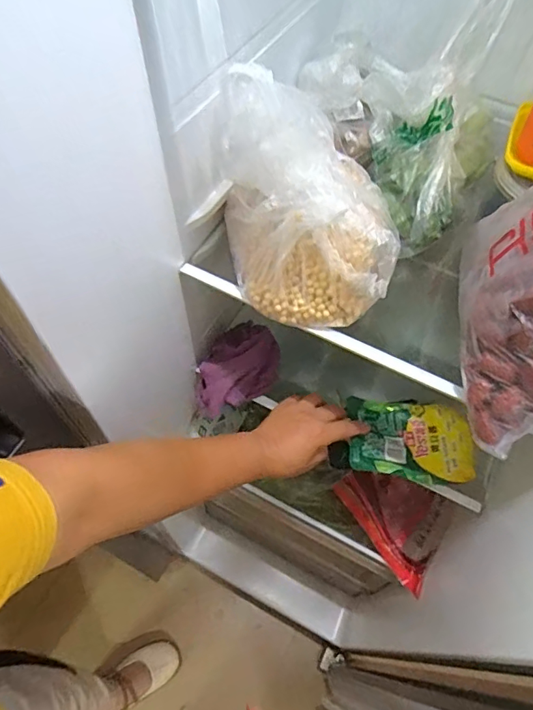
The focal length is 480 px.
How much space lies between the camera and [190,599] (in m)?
1.19

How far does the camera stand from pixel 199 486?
0.46 metres

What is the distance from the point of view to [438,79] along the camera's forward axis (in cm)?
45.5

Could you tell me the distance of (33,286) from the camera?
562 mm

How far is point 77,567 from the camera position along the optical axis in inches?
45.03

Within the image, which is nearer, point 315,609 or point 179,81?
point 179,81

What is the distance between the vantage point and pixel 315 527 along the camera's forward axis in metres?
0.80

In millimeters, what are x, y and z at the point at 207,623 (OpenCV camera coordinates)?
(-145, 659, 1174)

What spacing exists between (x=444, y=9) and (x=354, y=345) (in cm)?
40.2

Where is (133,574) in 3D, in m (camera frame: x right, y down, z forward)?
(-0.326, 0.541, 1.178)

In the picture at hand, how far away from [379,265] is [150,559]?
3.408 feet

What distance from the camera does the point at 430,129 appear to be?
478 millimetres

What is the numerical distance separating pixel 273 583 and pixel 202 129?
3.456 ft

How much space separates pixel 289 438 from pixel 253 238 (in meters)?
0.23

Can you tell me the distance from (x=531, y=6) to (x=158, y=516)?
64.1 cm

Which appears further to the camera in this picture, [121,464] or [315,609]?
[315,609]

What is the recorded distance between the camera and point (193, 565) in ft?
3.94

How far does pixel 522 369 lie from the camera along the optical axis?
363mm

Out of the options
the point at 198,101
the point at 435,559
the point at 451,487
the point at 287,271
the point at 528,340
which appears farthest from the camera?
the point at 435,559

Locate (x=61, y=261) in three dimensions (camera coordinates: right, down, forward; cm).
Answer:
(-23.0, -10.5, 53.6)

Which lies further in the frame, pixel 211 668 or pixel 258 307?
pixel 211 668

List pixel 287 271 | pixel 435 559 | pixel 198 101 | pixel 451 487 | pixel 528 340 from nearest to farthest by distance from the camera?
1. pixel 528 340
2. pixel 198 101
3. pixel 287 271
4. pixel 451 487
5. pixel 435 559

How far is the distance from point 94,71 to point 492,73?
468 millimetres
